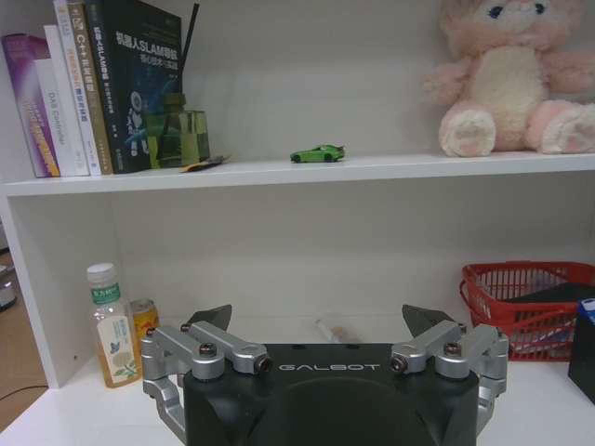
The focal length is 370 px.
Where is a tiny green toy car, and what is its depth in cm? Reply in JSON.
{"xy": [323, 153], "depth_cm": 53.0}
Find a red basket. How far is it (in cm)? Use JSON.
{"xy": [537, 329], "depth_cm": 57.6}
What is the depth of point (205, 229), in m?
0.76
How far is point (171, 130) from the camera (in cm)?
59.0
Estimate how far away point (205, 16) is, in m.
0.65
